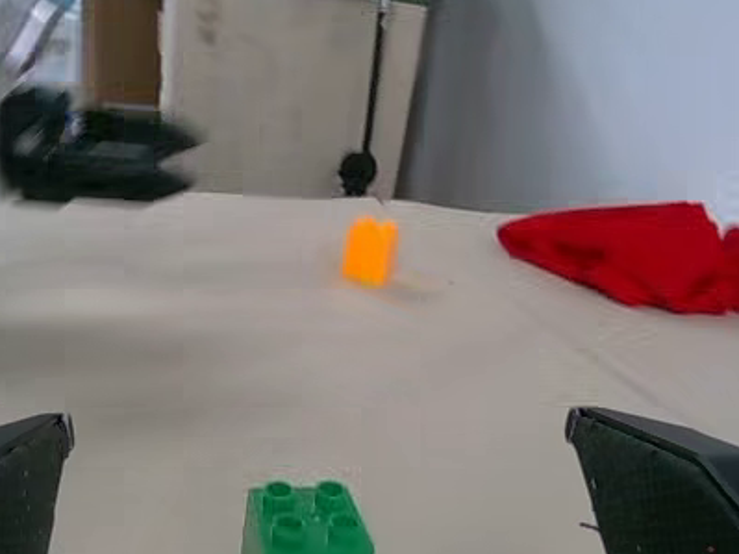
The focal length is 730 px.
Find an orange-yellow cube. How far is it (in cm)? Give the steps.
Pixel: (369, 252)
Opposite edges: (364, 284), (375, 219)
Apparent span = √((375 − 364)² + (284 − 219)²) = 66 px
True span ≈ 4.9 cm
Depth = focal length × true span ÷ apparent span = 730 × 4.9 ÷ 66 = 54.2 cm
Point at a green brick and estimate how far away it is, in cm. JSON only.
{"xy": [308, 549], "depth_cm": 19.9}
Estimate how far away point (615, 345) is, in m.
0.484
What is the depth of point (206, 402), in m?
0.341
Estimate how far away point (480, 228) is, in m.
0.746
